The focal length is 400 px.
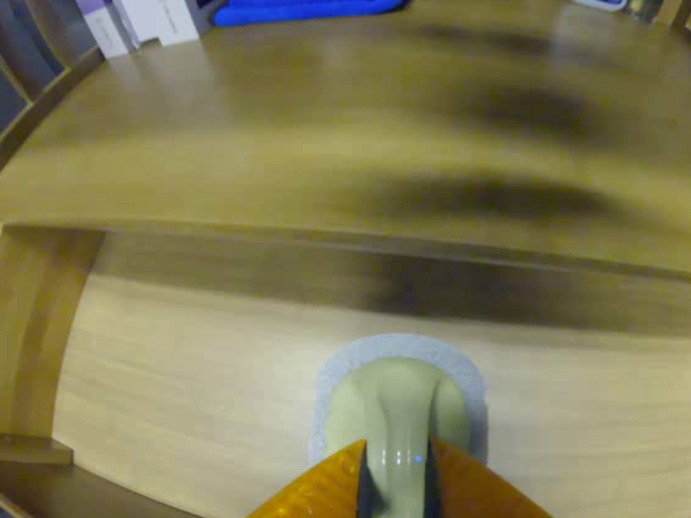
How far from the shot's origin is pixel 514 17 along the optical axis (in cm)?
21.4

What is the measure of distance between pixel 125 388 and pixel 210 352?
0.076 m

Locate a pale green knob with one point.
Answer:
(398,423)

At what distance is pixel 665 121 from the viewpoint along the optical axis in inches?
5.75

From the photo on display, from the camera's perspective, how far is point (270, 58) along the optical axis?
20.2 centimetres

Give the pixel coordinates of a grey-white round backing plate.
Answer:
[343,362]

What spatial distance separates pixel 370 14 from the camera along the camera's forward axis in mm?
221

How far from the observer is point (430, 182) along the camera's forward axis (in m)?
0.138

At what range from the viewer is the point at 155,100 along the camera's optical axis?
0.652ft

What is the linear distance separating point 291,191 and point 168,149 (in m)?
0.078

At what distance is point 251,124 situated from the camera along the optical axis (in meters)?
0.168

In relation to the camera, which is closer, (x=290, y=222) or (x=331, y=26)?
(x=290, y=222)

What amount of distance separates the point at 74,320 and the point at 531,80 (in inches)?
14.39

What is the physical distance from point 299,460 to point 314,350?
0.075m

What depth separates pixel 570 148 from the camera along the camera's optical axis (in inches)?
5.50

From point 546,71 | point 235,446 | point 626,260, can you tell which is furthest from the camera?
point 235,446

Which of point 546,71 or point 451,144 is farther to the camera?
point 546,71

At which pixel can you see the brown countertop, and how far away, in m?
(404, 147), 0.148 m

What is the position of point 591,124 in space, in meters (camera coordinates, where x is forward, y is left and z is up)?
(0.146, -0.109, 0.074)

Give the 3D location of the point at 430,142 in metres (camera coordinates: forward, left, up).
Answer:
(0.148, -0.032, 0.053)
